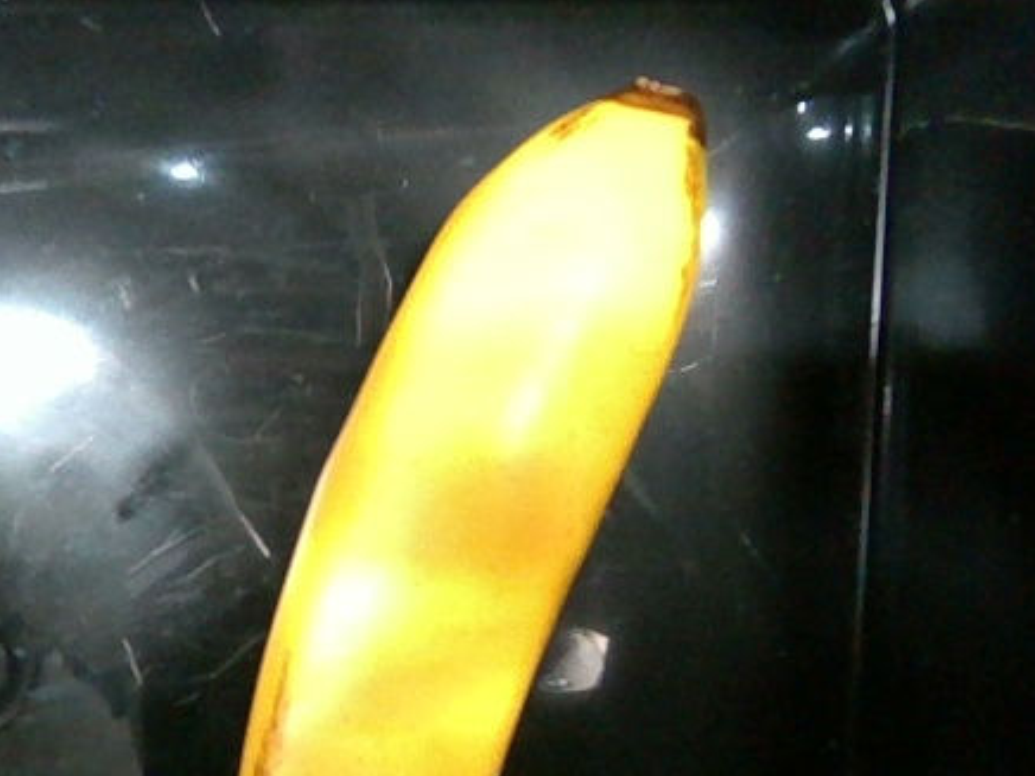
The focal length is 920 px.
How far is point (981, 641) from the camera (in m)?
0.147
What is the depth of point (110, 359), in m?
0.153
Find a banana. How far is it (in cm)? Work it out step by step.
Location: (513, 380)
Endpoints: (303, 534), (556, 613)
Span in pixels = √((556 - 303)² + (613 - 534)²) = 265 px
True span ≈ 3.6 cm
Distance = focal length × true span / span in pixels = 920 × 3.6 / 265 = 12.5 cm
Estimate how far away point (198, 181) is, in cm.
14.9
